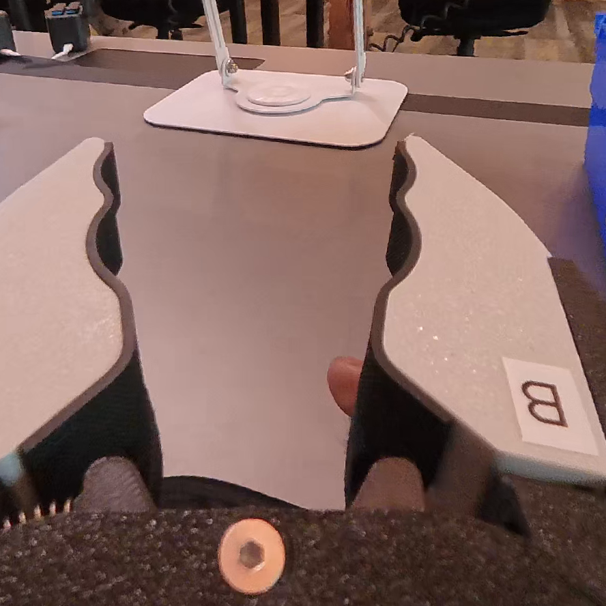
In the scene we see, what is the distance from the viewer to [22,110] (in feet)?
1.65

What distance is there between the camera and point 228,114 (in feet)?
1.56

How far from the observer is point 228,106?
49.3cm

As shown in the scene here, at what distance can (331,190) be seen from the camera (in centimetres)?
37.5

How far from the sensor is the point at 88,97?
527 mm

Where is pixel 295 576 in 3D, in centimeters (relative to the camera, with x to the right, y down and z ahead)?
(-0.1, 2.3, 5.6)

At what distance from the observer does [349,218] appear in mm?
348

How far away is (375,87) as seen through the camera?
52.4 cm

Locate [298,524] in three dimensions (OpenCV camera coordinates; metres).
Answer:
(-0.001, 0.019, 0.059)

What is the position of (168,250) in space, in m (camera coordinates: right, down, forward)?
(-0.081, -0.036, 0.322)

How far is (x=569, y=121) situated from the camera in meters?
0.46

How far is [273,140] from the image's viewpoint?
1.437ft
